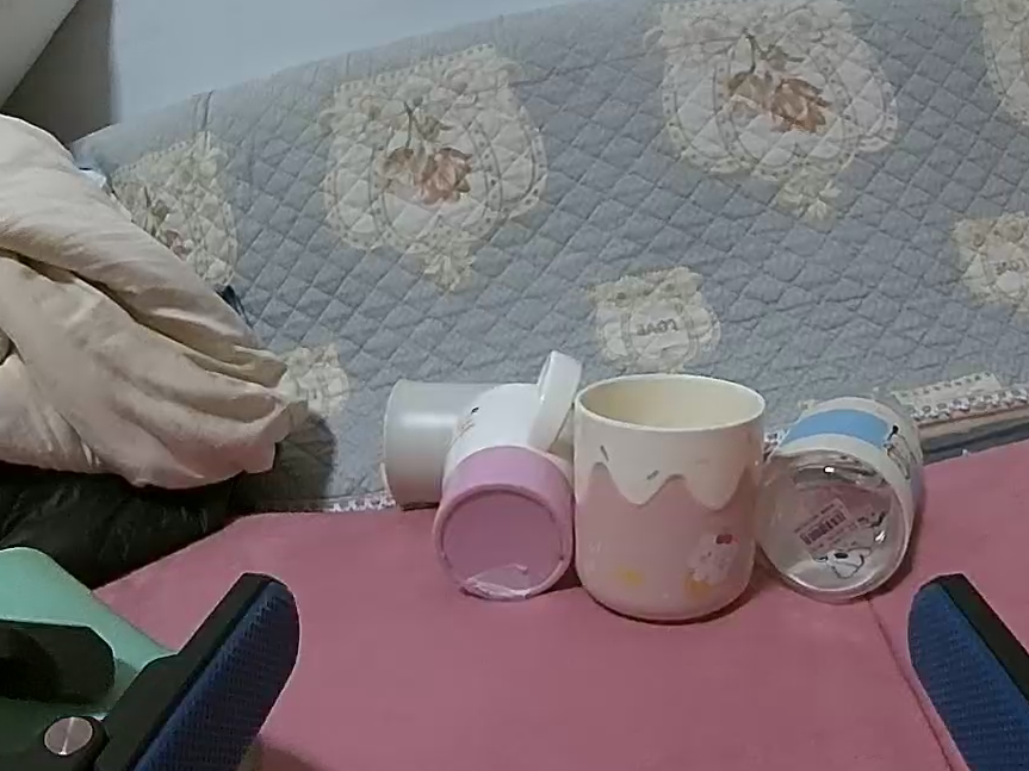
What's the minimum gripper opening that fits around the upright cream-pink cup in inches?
Roughly 3.0 inches.

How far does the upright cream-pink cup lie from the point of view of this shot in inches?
About 11.3 inches from the camera.

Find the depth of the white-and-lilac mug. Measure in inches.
12.6 inches or so.

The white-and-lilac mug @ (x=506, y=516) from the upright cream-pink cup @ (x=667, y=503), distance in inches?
~3.0 inches

